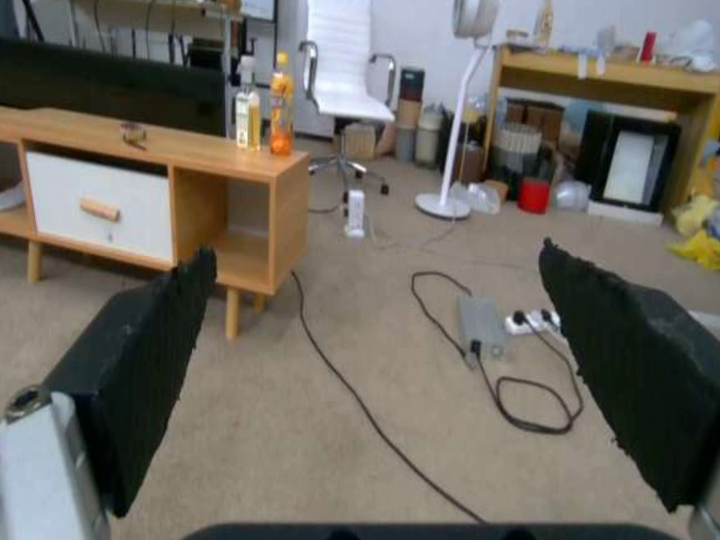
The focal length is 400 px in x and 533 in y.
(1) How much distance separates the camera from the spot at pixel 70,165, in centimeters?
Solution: The depth is 106.3cm.
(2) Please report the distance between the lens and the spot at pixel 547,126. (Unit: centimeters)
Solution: I'd estimate 326.8cm.
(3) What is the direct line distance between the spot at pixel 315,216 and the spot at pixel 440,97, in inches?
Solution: ~83.7in
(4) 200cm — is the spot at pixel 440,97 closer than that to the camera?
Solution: No
